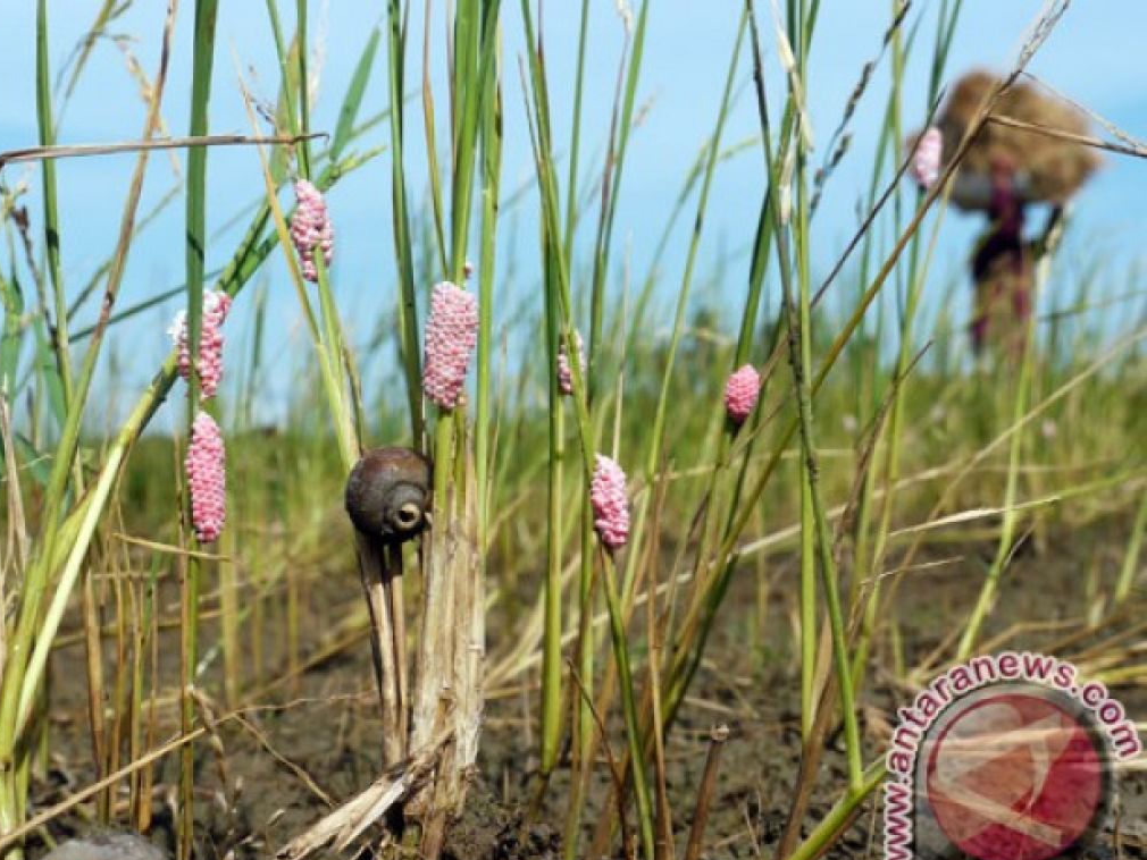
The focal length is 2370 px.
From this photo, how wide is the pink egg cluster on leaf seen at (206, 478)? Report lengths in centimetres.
About 1.0 centimeters
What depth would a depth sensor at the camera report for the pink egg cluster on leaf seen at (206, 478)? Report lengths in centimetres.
About 63.3 centimeters
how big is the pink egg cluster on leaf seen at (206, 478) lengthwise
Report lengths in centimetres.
About 3.5 centimeters
